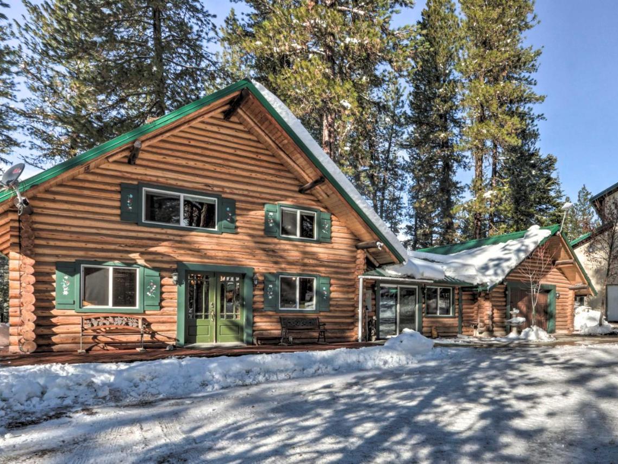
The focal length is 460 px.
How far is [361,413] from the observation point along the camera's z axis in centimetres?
606

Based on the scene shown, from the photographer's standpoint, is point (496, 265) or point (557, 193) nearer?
point (496, 265)

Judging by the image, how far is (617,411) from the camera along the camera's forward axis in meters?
6.14

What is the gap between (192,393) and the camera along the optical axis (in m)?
7.49

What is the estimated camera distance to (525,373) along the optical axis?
29.5ft

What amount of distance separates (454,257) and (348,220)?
372 inches

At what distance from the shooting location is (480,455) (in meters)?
4.46

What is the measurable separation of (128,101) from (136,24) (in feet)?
10.1

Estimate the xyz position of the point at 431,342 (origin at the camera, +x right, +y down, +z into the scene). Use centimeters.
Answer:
(339, 307, 1273)

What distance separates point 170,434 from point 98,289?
6.90 meters

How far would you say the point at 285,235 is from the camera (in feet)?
45.5

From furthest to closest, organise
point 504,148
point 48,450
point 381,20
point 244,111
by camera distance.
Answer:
point 504,148 → point 381,20 → point 244,111 → point 48,450

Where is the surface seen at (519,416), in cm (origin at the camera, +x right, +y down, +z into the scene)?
(267, 235, 587)

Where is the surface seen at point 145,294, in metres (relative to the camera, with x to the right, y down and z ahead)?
(-4.12, 1.57, 11.39)

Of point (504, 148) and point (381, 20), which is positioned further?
point (504, 148)

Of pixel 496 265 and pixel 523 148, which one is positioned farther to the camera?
pixel 523 148

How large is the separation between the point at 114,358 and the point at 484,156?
25941mm

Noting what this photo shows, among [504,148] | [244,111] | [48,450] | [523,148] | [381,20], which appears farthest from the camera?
[523,148]

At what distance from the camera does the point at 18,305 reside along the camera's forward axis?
388 inches

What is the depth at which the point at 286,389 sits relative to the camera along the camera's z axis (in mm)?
7785

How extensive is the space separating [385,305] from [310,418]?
12222 mm

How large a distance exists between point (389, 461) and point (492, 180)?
89.0ft

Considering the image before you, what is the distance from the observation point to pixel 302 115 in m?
19.8
